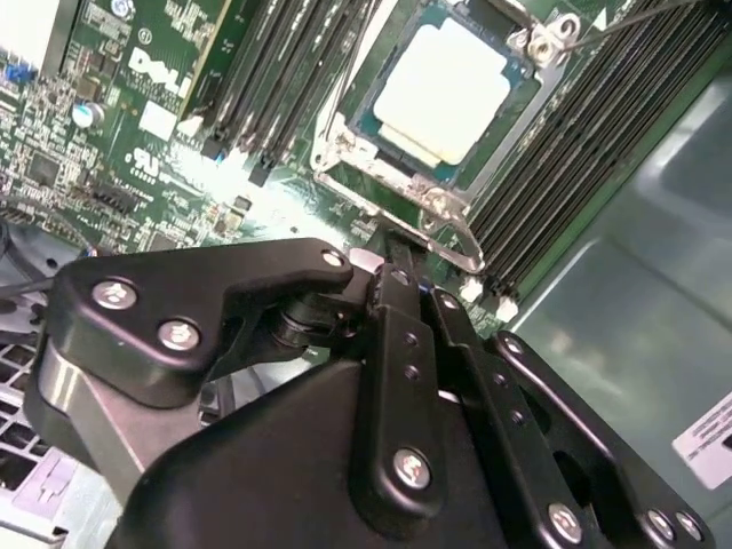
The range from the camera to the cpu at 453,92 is 178 mm.
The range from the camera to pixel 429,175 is 195 mm.
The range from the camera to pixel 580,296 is 197 mm.
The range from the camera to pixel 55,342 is 67 mm.
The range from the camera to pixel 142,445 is 61 mm.
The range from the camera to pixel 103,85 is 185 mm.
